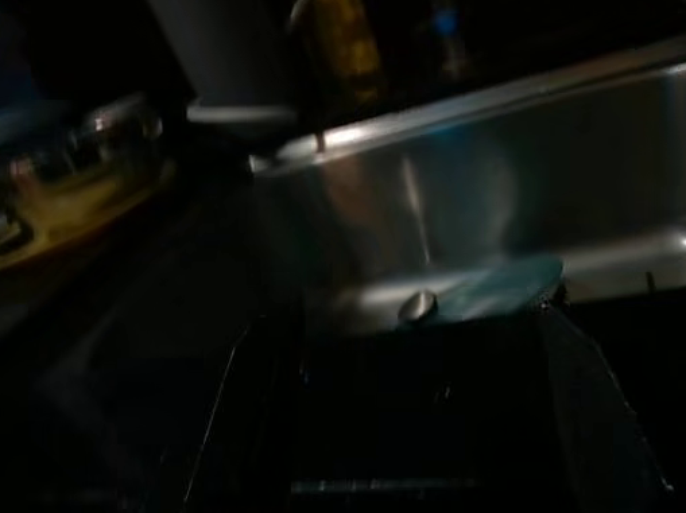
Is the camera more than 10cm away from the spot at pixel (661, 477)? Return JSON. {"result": false}
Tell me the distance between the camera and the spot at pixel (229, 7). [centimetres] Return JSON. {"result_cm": 55.9}
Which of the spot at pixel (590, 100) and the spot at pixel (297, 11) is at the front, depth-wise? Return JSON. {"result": "spot at pixel (590, 100)"}
